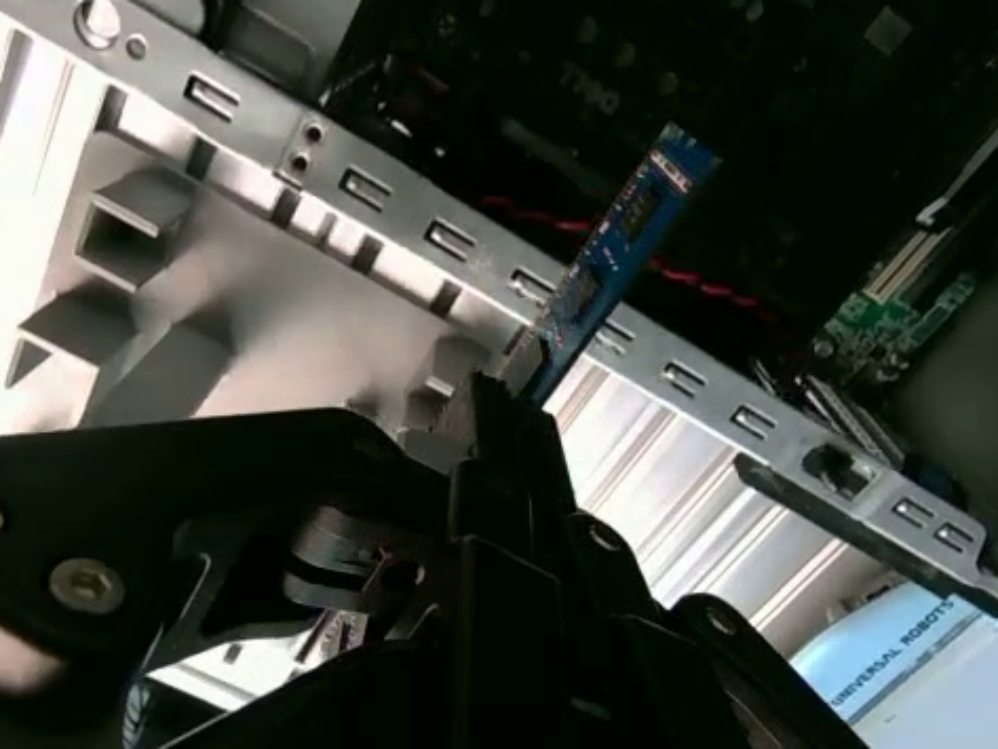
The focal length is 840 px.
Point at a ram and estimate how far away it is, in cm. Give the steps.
Location: (623, 233)
Edge pixels: (516, 388), (695, 140)
Apparent size = sqrt((695 - 516)^2 + (388 - 140)^2) = 306 px
Actual size: about 5.2 cm
Depth = focal length * actual size / apparent size = 840 * 5.2 / 306 = 14.3 cm
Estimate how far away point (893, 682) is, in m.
0.43
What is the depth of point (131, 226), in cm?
35.0
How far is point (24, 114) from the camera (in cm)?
34.2
